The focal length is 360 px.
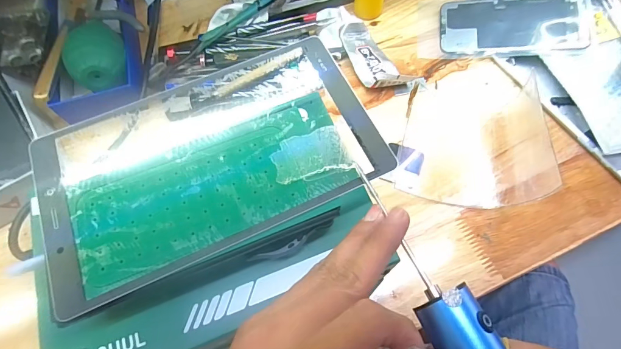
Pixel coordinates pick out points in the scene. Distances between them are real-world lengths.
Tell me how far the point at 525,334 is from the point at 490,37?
38.4 centimetres

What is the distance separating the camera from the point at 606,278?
990 mm

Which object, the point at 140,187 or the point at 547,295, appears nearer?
the point at 140,187

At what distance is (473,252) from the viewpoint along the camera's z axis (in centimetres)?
33.1

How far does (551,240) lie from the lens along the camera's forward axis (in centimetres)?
33.1

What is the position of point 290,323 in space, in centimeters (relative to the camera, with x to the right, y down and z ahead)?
(-0.9, 6.3, 15.4)

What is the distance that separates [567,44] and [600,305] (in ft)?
3.071

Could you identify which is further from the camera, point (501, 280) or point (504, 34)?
point (504, 34)

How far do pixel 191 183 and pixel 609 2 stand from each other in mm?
495

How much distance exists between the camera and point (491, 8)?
416mm

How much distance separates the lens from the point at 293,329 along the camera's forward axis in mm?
152

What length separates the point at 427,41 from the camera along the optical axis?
424 mm

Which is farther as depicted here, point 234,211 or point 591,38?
point 591,38

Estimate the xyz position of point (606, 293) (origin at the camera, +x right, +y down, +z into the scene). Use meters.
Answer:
(0.817, 0.329, 0.981)

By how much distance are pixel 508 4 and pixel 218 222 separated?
416 mm

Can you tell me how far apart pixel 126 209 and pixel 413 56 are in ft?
1.128

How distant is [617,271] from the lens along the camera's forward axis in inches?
38.68

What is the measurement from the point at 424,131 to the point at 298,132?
19.4cm

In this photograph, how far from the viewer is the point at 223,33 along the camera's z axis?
40.4 centimetres

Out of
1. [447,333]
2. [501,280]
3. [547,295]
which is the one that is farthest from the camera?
[547,295]

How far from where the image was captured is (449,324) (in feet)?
0.565

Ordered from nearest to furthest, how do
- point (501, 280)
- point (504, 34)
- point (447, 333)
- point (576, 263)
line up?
point (447, 333)
point (501, 280)
point (504, 34)
point (576, 263)

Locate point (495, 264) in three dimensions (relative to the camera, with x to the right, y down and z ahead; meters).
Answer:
(0.169, 0.082, 0.325)
